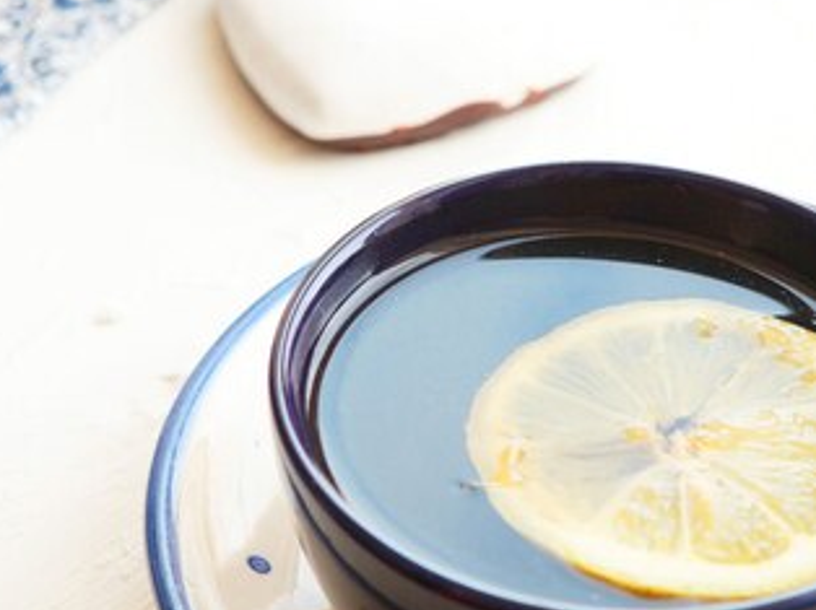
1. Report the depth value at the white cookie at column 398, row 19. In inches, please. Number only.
28.9
